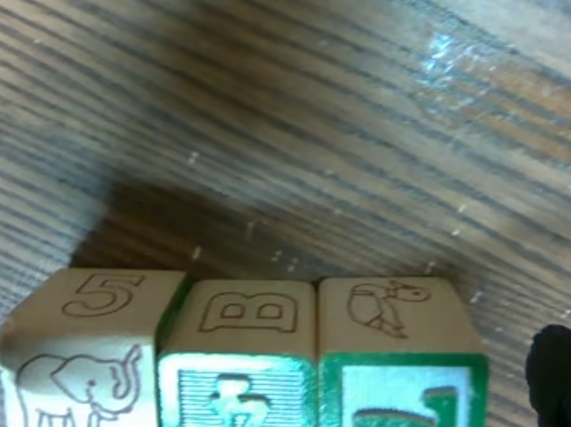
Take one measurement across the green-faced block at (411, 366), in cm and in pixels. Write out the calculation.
True size ≈ 2.8 cm
Edge pixels: (321, 366), (486, 366)
Size in pixels = 486 - 321 = 165 px
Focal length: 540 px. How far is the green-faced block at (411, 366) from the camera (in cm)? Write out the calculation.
Depth = focal length × true size / size in pixels = 540 × 2.8 / 165 = 9.2 cm
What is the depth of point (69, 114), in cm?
12.2
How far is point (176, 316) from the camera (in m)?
0.110
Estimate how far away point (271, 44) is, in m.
0.116
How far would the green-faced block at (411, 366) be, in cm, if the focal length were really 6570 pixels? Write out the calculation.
Depth = focal length × true size / size in pixels = 6570 × 2.8 / 165 = 111.5 cm
